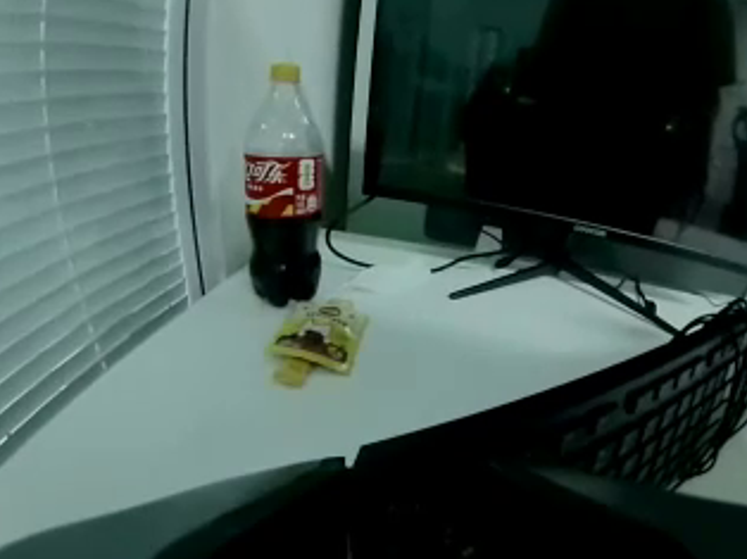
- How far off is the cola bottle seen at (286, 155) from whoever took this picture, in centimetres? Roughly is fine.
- 32 cm
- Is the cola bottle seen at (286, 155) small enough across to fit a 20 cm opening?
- yes
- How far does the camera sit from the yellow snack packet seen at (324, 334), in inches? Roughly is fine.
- 13 in
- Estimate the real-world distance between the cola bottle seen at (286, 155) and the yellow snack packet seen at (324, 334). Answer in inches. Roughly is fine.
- 7 in
